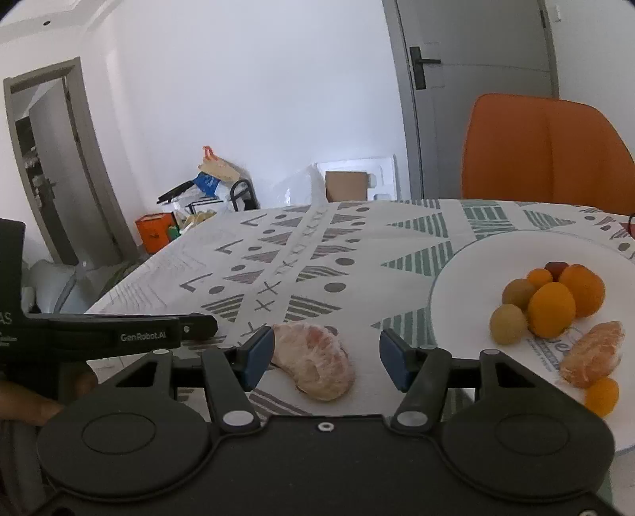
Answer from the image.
**Distance from camera to the surface at (106, 87): does it exceed 0.7m? Reply YES or NO.**
YES.

**Distance from camera to the surface at (374, 66): does it exceed 3m? Reply YES or NO.**
NO.

**Distance from camera to the surface at (281, 16): does it exceed 3m? Reply YES or NO.**
NO.

**Distance from camera to the surface at (208, 167): does it exceed 1m? Reply YES or NO.**
YES.

**Distance from camera to the surface at (506, 152): does it exceed 0.95m? Reply YES or NO.**
NO.

**Distance from camera to the surface at (374, 173): does it exceed 0.67m? Reply YES or NO.**
YES.

